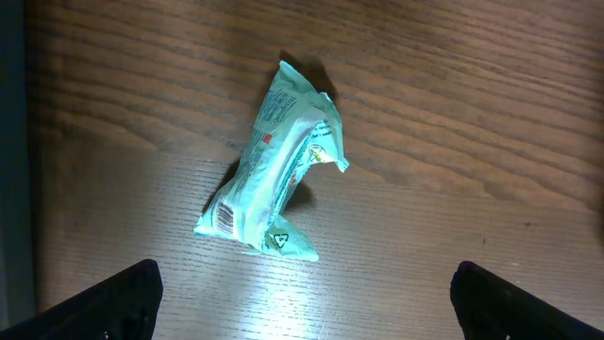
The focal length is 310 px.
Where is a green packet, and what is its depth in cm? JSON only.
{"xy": [296, 133], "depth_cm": 16.7}
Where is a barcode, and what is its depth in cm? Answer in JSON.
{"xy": [223, 211], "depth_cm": 18.3}
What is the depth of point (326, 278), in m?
0.24
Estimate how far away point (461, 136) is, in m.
0.22
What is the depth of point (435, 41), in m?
0.21
